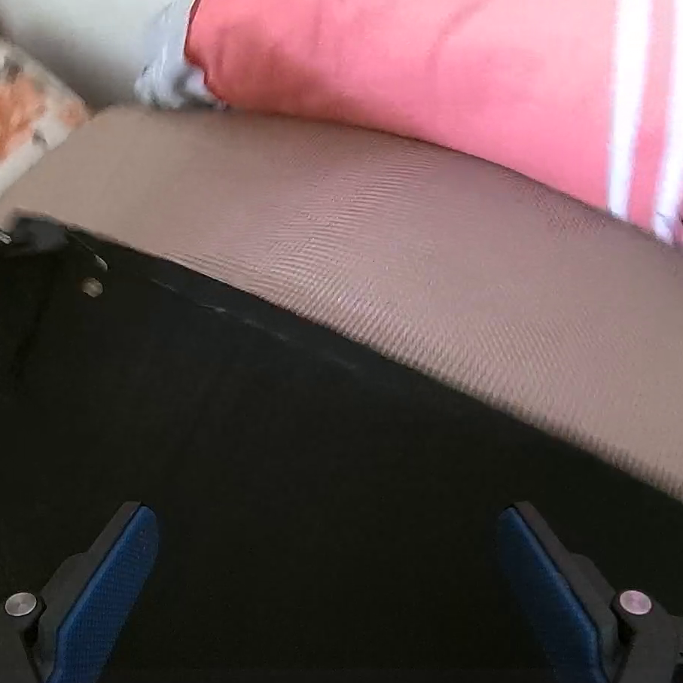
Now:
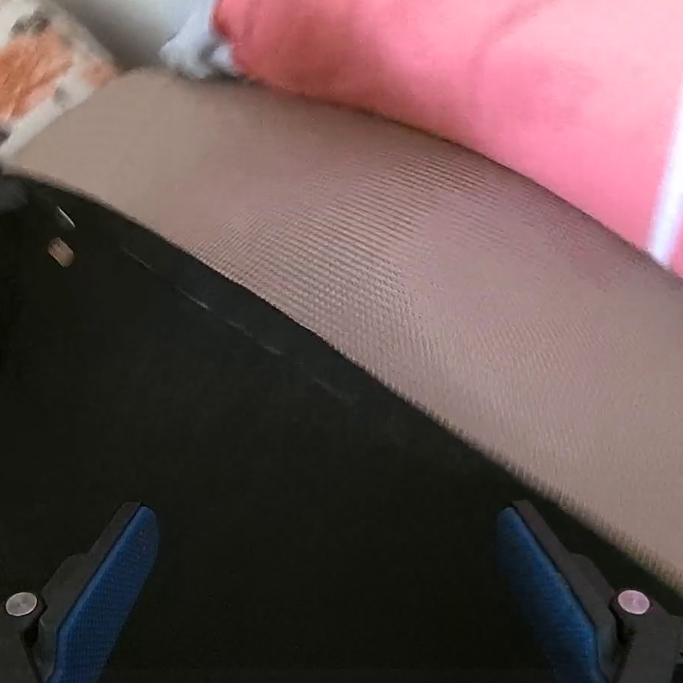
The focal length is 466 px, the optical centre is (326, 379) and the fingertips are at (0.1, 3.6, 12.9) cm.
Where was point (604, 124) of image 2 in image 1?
[551, 99]
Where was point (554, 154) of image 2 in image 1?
[510, 134]
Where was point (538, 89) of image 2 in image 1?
[489, 77]
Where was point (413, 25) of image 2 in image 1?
[372, 36]
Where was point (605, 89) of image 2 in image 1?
[548, 67]
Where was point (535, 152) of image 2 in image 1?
[492, 135]
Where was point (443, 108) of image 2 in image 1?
[406, 107]
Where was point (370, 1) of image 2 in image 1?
[331, 18]
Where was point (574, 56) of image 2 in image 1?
[518, 43]
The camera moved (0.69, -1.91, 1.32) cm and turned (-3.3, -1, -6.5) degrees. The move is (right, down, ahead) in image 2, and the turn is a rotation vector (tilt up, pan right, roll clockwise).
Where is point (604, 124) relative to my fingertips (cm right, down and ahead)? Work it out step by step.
In image 1: (551, 99)
Lens distortion: too large to triangulate
Estimated depth ≈ 12.7 cm
Right of the camera ≈ 10.0 cm
Down from the camera ≈ -9.2 cm
Offset = (right, down, depth) - fingertips = (10.0, -9.2, 12.7) - (0.1, 3.6, 12.9) = (9.9, -12.8, -0.2) cm
Between the fingers? no
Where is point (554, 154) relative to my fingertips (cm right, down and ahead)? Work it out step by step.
In image 1: (510, 134)
Lens distortion: large, but it mostly cancels out here
With the camera's turn undone = (510, 134) rotated by (3.3, 1, 6.5) degrees = (555, 121)
Shift in y = 121 - 154 = -33 px
Pixels from centre = 121 - 379 = -258 px
Depth = (focal length × move down - pixels from centre × move ahead) / shift = (466 × (-1.91) - (-258) × 1.32) / (-33) = (-890.06 - (-340.56)) / (-33) = -549.5 / (-33) = 16.7 cm
Right of the camera ≈ 9.9 cm
Down from the camera ≈ -9.8 cm
Offset = (right, down, depth) - fingertips = (9.9, -9.8, 16.7) - (0.1, 3.6, 12.9) = (9.8, -13.4, 3.8) cm
Between the fingers? no
